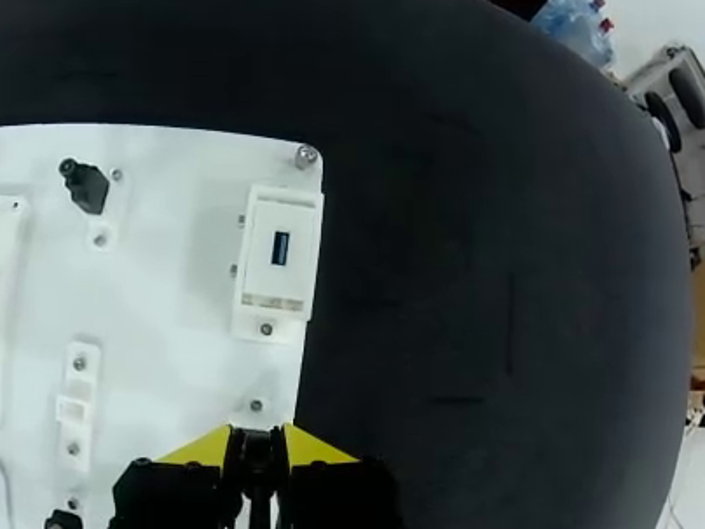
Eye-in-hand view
### Need to know if the Ethernet plug at [255, 484] is further from the camera than the spot at pixel [360, 123].
no

### What's the distance between the Ethernet plug at [255, 484] and the spot at pixel [419, 474] (cm)? Digits only.
10.9

### Let me know whether the spot at pixel [250, 273] is farther from the camera than 27 cm.
no

### From the camera, how far is the spot at pixel [27, 102] (cm)? Digits only.
13.3

### For the log: distance between the spot at pixel [496, 489] and the spot at pixel [360, 123] (cm)? Digits only.
21.6

### How far is the spot at pixel [252, 149] from where the picture was taken (cm)? Digits only.
15.5

### Give the depth of the spot at pixel [147, 61] relative to the camera. Use cm. Digits only.
15.8

### Is the spot at pixel [419, 474] more than 7 cm from where the picture was taken?
yes

